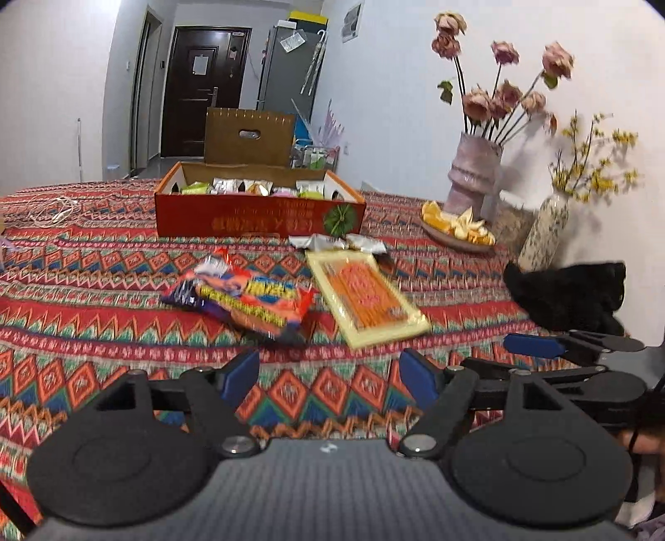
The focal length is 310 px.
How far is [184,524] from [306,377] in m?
0.225

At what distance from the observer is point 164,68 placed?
10.834ft

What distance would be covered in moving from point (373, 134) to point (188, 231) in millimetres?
1467

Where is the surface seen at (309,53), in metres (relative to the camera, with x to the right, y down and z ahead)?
(-0.215, -2.200, 2.488)

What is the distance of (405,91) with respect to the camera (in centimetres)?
126.7

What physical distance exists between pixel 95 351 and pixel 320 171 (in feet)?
1.863

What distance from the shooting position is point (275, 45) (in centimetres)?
236.0

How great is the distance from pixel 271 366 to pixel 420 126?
4.114 feet

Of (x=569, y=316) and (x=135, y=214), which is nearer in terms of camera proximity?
(x=569, y=316)

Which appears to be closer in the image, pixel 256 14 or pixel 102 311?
pixel 102 311

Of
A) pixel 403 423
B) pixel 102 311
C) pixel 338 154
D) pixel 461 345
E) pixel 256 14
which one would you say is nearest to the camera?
pixel 403 423

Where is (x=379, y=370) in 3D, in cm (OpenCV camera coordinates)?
(4.5, 8.5, 27.6)

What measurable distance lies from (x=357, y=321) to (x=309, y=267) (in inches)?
4.55

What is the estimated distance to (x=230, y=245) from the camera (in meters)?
0.432

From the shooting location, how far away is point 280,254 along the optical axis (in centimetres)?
43.4

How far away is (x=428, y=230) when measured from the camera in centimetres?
59.8

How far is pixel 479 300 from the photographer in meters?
0.420

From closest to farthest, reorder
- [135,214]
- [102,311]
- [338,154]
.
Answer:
[102,311] → [135,214] → [338,154]

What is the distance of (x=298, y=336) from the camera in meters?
0.297

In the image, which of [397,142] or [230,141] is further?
[397,142]

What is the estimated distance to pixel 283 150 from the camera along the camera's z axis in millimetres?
1251

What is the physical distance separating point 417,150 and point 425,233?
76.8cm

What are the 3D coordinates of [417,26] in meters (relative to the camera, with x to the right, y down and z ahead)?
(0.417, -1.201, 1.086)
